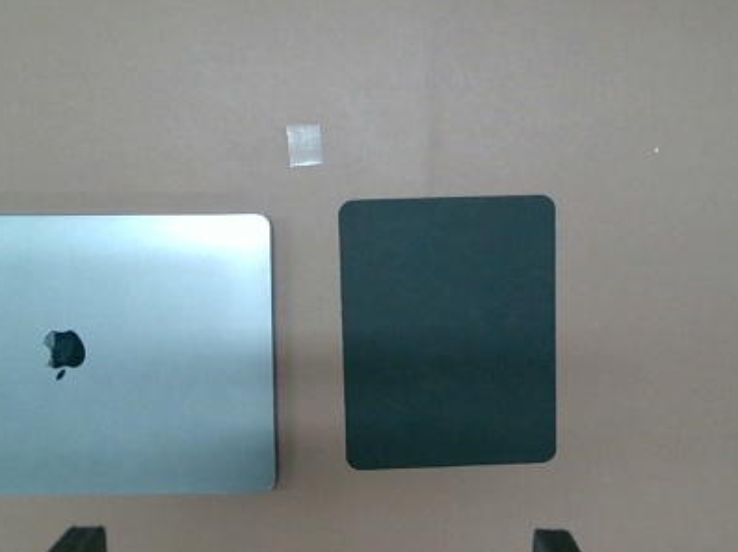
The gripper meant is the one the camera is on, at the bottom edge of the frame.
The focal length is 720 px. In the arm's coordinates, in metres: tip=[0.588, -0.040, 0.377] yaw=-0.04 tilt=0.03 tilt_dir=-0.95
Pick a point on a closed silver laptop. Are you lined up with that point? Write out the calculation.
Closed silver laptop: pixel (73, 354)
Where the gripper would land: (345, 302)
Gap right in the picture ≈ -0.203 m
Gap up in the picture ≈ -0.032 m
Picture right, in the arm's axes = (cos(yaw), sin(yaw)) = (cos(-0.04), sin(-0.04)) = (0.999, -0.040)
Picture up, in the arm's axes = (-sin(yaw), cos(yaw)) = (0.040, 0.999)
Move = gap right × picture right + gap up × picture up = -0.203 × (0.999, -0.040) + (-0.032) × (0.040, 0.999) = (-0.204, -0.024) m
Target = tip + move = (0.588, -0.040) + (-0.204, -0.024) = (0.384, -0.064) m
Length of the move = √((-0.204)² + (-0.024)²) = 0.205 m
Lined up (within 0.02 m)? 0.205 ≥ 0.02, so no
